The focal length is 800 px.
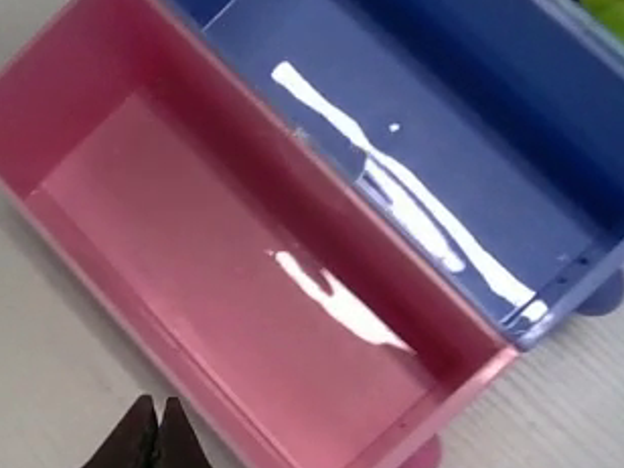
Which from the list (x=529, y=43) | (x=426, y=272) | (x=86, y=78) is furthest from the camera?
(x=86, y=78)

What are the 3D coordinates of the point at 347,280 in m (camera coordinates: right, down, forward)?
(0.012, 0.017, 0.288)

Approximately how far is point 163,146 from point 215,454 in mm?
118

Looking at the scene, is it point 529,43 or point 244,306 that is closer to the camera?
point 529,43

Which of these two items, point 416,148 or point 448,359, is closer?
point 448,359

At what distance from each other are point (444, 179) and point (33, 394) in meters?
0.172

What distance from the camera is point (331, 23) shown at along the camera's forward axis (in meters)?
0.312

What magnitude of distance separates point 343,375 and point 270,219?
0.206 feet

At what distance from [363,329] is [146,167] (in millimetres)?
102

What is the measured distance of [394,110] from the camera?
0.303 m

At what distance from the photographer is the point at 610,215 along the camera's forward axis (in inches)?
11.21

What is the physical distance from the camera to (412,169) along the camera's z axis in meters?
0.298

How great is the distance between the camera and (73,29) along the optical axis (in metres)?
0.253

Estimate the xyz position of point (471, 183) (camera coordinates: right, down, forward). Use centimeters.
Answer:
(5.5, -1.7, 29.6)

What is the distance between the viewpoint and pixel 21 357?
0.292m

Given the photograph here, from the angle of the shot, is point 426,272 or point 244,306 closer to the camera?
point 426,272

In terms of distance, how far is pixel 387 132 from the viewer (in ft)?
0.989

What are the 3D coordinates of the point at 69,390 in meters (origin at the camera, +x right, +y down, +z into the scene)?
(-0.091, 0.059, 0.288)

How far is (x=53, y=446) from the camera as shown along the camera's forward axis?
0.283 meters

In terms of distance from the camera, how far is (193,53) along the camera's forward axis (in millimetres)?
248

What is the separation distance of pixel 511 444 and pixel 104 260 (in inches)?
6.29

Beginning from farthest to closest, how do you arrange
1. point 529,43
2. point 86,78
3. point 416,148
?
point 416,148, point 86,78, point 529,43
